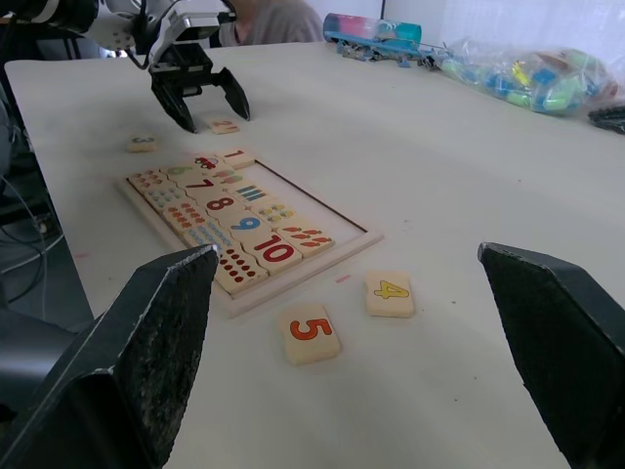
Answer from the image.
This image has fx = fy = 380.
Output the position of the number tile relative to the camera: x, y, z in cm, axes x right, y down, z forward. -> (-0.3, 5.1, 20.7)
